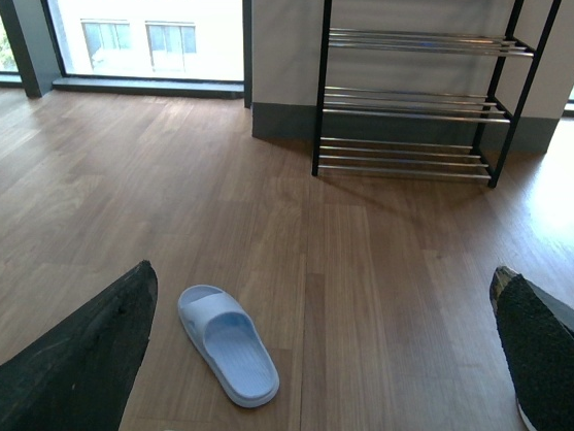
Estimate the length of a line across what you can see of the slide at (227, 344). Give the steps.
True size ≈ 9.0 cm
Endpoints: (205, 360), (254, 327)
Size in pixels = sqrt((254 - 205)^2 + (360 - 327)^2) = 59 px
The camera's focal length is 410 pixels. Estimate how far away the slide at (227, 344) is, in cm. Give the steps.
Distance from the camera = focal length * true size / size in pixels = 410 * 9.0 / 59 = 62.5 cm
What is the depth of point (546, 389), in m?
0.080
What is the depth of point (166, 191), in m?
1.037
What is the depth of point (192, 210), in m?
0.963
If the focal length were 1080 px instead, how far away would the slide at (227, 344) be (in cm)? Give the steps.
Distance from the camera = focal length * true size / size in pixels = 1080 * 9.0 / 59 = 164.7 cm
